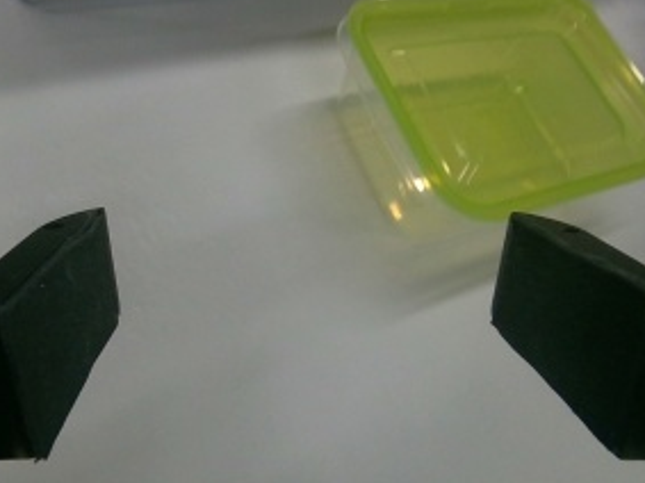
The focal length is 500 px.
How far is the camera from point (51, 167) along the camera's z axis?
184mm

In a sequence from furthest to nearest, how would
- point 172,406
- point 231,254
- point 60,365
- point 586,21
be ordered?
point 586,21 → point 231,254 → point 172,406 → point 60,365

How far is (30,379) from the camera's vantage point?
0.228ft

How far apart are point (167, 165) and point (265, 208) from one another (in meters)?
0.045

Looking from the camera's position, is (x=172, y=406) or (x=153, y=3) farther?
(x=153, y=3)

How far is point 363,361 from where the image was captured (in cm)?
19.8

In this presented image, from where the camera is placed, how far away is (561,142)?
11.38 inches

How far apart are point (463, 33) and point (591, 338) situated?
21.6cm

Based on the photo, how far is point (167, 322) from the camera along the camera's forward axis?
0.578ft

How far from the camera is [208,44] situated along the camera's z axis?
238 mm

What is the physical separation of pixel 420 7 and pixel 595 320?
7.48 inches

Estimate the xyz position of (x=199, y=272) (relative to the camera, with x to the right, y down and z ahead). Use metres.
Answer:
(-0.048, 0.012, 0.189)

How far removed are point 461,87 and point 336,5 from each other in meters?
0.084

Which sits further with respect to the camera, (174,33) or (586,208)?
(586,208)

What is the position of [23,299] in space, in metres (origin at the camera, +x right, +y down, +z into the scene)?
(-0.044, 0.008, 0.068)

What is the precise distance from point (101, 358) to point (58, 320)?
0.315 ft

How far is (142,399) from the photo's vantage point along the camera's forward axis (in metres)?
0.163

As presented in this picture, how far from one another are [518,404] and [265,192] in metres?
0.140

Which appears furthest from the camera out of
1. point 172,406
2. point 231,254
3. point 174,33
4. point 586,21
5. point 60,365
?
point 586,21

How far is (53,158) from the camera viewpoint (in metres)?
0.186

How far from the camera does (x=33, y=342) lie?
0.230 ft

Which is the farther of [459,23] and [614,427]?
[459,23]

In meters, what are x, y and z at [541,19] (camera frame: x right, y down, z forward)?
(0.114, -0.117, 0.273)
